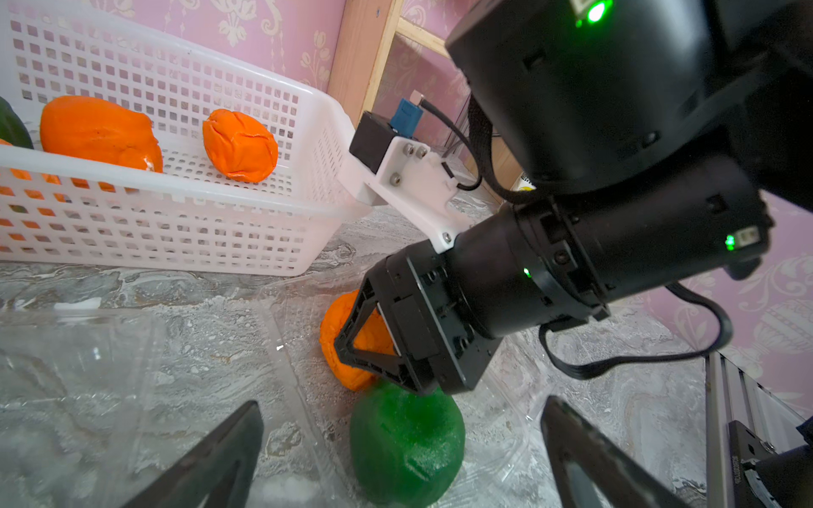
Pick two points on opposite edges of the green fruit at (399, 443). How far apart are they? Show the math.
Real span ~ 6.4 cm
Opposite edges: (350, 439), (463, 450)
Span in pixels = sqrt((463 - 350)**2 + (450 - 439)**2) = 114 px
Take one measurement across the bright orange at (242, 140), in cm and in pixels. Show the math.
Real span ~ 6.7 cm
Opposite edges: (218, 169), (259, 122)
Span in pixels = sqrt((259 - 218)**2 + (169 - 122)**2) = 62 px
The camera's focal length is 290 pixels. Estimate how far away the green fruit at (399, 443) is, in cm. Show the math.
Depth = focal length * real span / span in pixels = 290 * 6.4 / 114 = 16.3 cm
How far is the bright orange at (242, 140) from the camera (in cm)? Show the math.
Depth = focal length * real span / span in pixels = 290 * 6.7 / 62 = 31.3 cm
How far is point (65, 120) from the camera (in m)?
0.21
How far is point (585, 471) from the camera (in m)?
0.07
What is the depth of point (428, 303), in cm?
12.3
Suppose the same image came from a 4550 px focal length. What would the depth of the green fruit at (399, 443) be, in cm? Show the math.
Depth = focal length * real span / span in pixels = 4550 * 6.4 / 114 = 255.4 cm
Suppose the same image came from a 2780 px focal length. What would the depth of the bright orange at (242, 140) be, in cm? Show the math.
Depth = focal length * real span / span in pixels = 2780 * 6.7 / 62 = 300.4 cm
